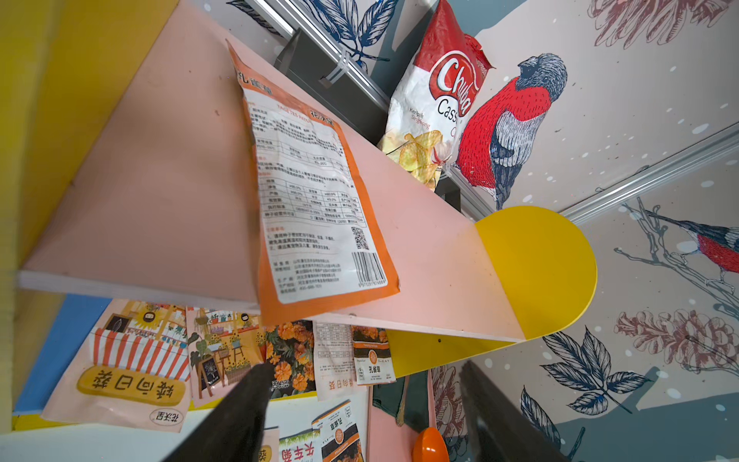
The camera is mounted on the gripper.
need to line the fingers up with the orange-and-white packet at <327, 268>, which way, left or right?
Left.
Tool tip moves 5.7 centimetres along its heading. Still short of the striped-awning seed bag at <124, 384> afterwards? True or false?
True.
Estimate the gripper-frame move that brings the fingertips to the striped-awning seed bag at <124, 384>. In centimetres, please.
Left: 23.4 centimetres; down: 15.4 centimetres; forward: 9.8 centimetres.
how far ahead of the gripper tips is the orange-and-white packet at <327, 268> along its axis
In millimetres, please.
60 millimetres.
